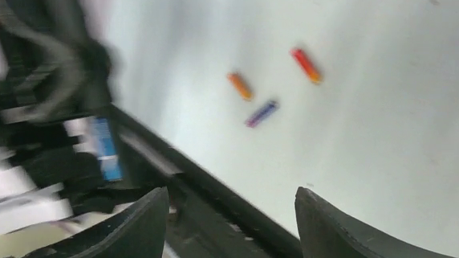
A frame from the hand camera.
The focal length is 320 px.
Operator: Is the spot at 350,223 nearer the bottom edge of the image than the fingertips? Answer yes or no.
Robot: Yes
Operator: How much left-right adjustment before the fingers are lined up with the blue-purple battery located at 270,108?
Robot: 1.7 inches right
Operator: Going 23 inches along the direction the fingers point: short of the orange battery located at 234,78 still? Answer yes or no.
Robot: No
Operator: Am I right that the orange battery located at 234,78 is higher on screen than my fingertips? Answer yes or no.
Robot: Yes
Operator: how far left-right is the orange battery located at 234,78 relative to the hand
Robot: 0.1 inches right
